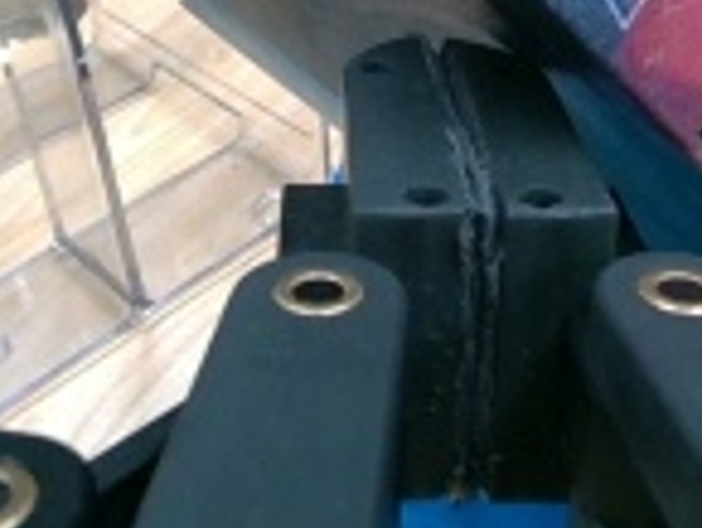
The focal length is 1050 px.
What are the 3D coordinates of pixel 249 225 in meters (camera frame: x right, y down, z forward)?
(-0.034, -0.014, 0.354)

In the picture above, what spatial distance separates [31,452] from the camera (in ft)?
0.215

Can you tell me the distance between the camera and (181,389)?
30.8 centimetres

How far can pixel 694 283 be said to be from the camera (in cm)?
8.0

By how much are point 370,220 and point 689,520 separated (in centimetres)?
3.4

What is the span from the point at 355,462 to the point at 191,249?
0.292 metres

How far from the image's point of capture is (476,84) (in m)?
0.105

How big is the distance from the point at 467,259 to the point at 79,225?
25.3 cm

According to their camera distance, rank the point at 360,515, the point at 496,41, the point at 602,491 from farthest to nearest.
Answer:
the point at 496,41, the point at 602,491, the point at 360,515

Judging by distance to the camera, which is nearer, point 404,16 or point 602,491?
point 602,491

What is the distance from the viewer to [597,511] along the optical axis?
8.6 cm

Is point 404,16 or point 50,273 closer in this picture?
point 404,16

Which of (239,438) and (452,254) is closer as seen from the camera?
(239,438)

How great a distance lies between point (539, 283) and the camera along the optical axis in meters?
0.087

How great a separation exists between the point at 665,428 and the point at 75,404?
10.20 inches

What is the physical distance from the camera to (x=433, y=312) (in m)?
0.089

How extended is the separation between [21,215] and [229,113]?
8.7 centimetres

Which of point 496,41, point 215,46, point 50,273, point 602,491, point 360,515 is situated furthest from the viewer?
point 215,46

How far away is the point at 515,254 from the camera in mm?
85

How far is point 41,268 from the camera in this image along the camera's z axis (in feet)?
1.125

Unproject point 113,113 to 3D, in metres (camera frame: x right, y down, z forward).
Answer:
(-0.092, -0.059, 0.402)

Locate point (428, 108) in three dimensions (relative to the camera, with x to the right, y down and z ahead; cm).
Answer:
(0.8, -1.6, 10.4)
